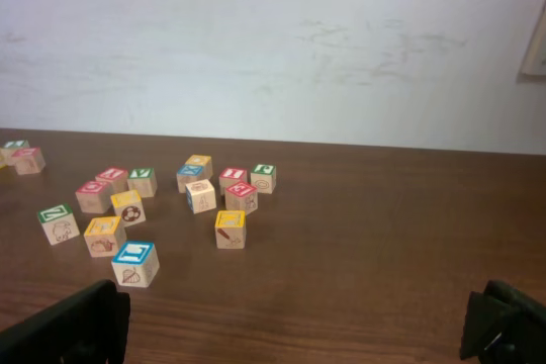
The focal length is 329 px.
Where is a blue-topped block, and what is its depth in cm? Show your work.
Pixel: (133, 259)
Edge pixels: (112, 264), (159, 264)
Size in the image = 159 - 112 = 47 px
Actual size ≈ 4.3 cm
Depth = focal length * actual size / size in the image = 329 * 4.3 / 47 = 30.1 cm
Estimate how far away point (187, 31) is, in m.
0.55
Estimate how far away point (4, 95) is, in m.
0.64
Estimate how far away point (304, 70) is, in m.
0.57
